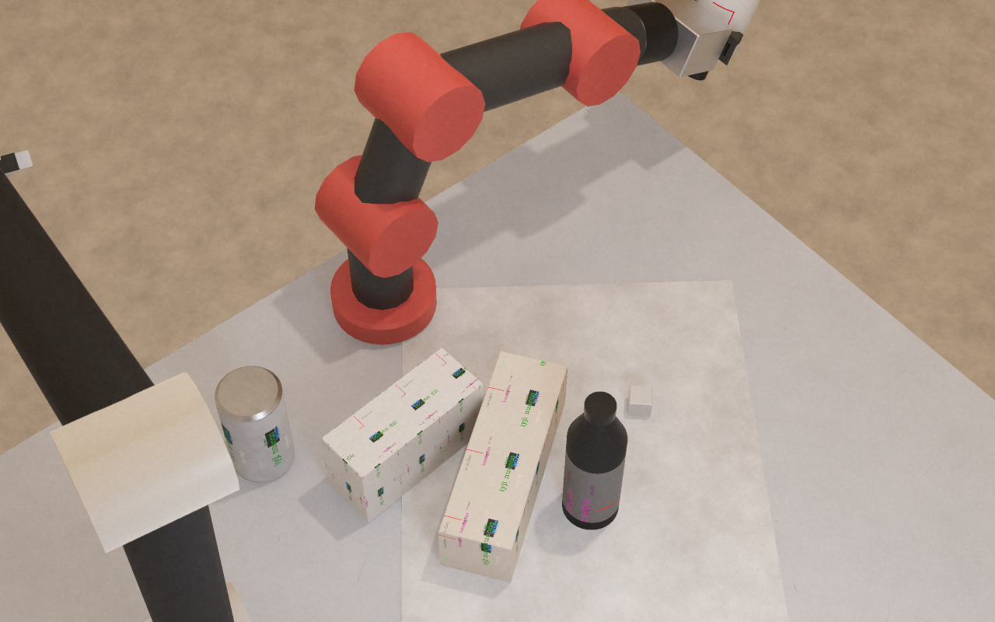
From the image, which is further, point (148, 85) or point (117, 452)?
point (148, 85)

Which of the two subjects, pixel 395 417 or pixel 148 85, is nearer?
pixel 395 417

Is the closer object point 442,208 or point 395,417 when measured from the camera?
point 395,417

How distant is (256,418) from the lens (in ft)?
4.674

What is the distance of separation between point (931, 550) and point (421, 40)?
71.8 centimetres

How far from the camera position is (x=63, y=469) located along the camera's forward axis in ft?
5.012

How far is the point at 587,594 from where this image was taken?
144.1cm

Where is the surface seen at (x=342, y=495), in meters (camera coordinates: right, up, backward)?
(-0.158, -0.188, -1.502)

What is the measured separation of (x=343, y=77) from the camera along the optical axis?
10.485ft

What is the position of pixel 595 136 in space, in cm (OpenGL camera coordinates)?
(12.1, 21.4, -181.5)

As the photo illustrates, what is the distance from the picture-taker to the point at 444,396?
147.4cm

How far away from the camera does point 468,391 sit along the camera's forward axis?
1478 millimetres

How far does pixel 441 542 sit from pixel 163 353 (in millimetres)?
1455

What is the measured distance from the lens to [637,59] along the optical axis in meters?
1.564

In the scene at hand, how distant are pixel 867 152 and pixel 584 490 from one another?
1.844 metres

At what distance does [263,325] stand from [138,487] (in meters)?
0.799

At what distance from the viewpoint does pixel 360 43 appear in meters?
3.259
